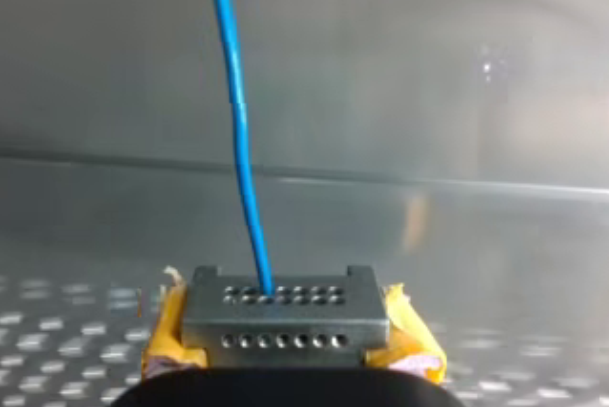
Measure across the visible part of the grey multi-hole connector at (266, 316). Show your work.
Real size ~ 3.9 cm
Edge pixels: (184, 316), (386, 316)
Size in pixels = 386 - 184 = 202 px
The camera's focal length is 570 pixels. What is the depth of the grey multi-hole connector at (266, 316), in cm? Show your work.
Depth = focal length * real size / size in pixels = 570 * 3.9 / 202 = 11.0 cm
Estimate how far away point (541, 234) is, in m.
0.192
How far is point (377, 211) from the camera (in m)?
0.202
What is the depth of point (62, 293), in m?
0.240
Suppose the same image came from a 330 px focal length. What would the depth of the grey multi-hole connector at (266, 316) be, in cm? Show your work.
Depth = focal length * real size / size in pixels = 330 * 3.9 / 202 = 6.4 cm
